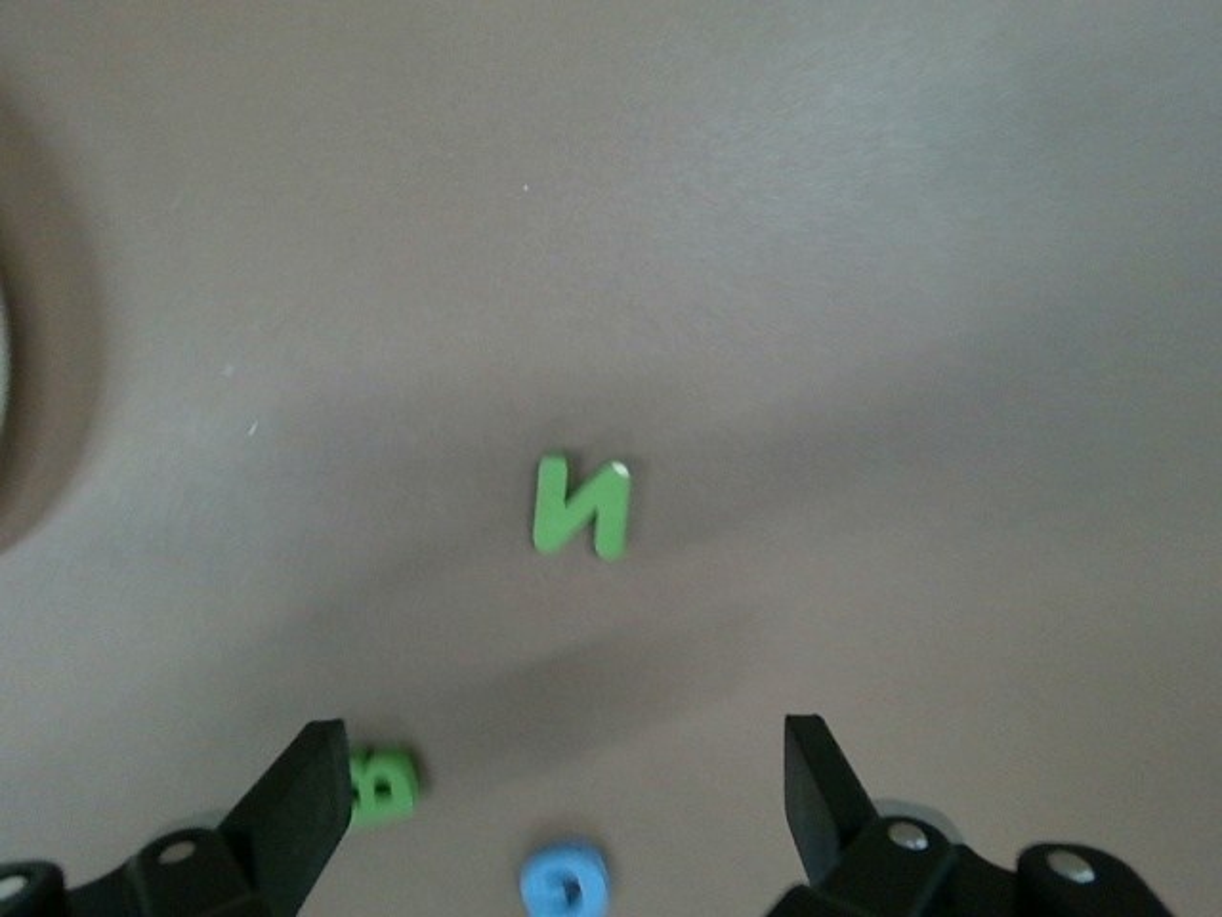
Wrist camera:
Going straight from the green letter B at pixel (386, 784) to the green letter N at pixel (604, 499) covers 0.129m.
